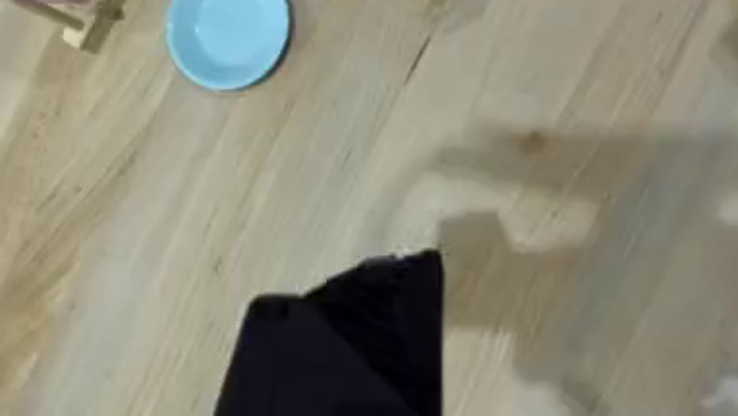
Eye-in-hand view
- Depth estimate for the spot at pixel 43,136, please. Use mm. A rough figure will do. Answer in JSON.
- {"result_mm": 482}
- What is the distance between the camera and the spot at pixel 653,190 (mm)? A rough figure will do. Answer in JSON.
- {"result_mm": 377}
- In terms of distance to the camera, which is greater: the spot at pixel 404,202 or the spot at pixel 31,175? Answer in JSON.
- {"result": "spot at pixel 31,175"}
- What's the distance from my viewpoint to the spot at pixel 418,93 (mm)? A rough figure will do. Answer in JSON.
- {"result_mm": 416}
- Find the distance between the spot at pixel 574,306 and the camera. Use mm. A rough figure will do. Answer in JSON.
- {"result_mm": 385}
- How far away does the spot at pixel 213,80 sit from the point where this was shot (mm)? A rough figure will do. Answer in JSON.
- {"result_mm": 440}
